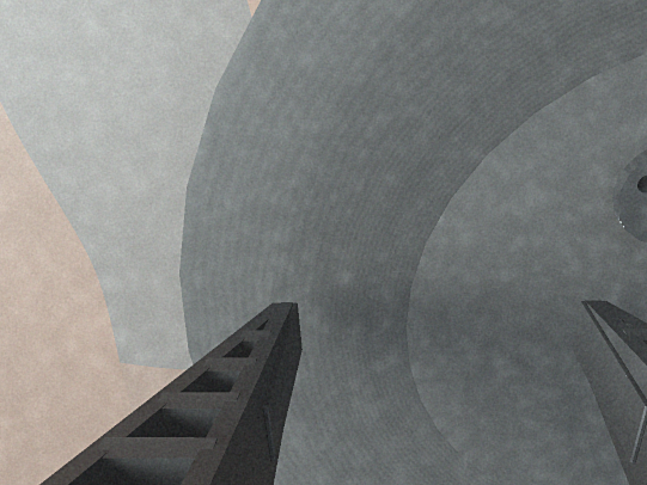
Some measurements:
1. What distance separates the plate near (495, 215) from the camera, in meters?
0.114 m
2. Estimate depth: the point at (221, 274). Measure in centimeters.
12.0 cm
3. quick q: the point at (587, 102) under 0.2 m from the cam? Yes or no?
Yes
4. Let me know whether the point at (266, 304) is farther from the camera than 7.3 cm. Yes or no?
Yes
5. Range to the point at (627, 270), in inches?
4.5 in
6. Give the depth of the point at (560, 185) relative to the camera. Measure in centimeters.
10.9 cm
